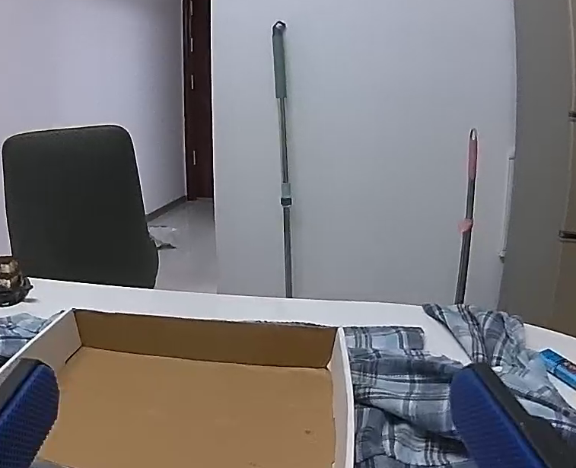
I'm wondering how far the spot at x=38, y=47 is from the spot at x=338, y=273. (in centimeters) 201.2 centimeters
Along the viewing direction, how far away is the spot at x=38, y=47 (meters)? 2.152 meters
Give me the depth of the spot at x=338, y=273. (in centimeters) 150.6 centimeters
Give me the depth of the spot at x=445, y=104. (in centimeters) 130.8 centimeters
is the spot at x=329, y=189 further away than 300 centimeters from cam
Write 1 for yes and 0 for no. 0
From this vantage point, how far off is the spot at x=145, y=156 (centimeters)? 351.7 centimeters
